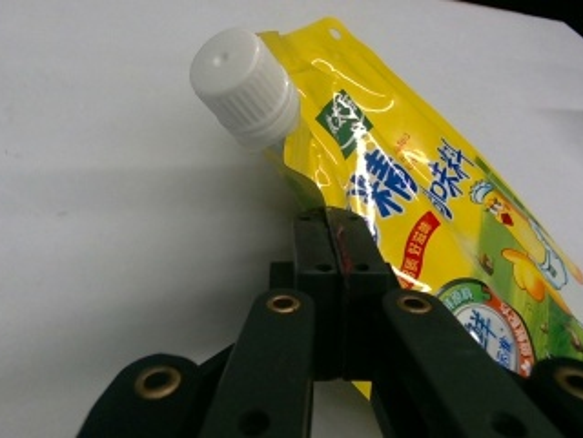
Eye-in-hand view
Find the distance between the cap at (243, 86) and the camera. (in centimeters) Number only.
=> 9.7
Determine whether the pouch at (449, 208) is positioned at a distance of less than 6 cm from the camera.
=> No.
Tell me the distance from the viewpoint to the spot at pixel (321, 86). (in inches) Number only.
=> 5.7
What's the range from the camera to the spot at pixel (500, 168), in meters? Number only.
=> 0.253
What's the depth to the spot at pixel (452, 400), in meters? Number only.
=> 0.050
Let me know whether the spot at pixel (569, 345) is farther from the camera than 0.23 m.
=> No.
